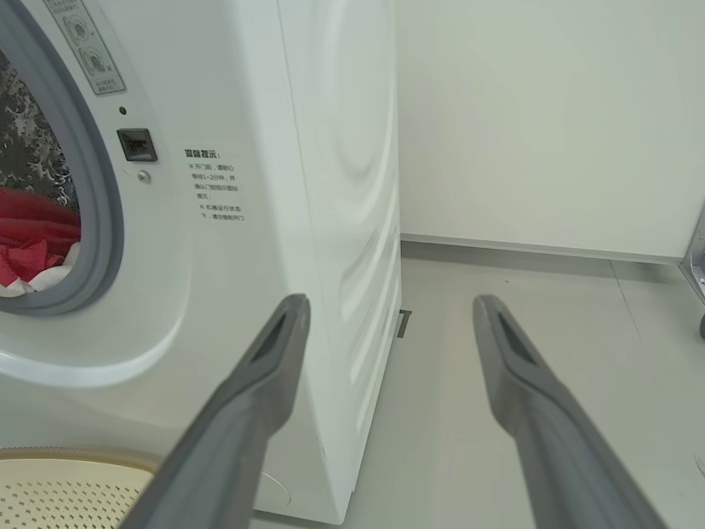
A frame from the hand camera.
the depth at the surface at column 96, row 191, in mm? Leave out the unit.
312

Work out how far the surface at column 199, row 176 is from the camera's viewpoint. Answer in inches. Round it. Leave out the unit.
10

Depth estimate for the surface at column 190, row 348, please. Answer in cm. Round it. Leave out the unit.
35

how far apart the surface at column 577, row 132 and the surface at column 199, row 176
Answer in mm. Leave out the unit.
740

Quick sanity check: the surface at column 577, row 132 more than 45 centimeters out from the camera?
Yes.

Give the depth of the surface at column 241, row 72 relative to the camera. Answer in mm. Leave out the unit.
233

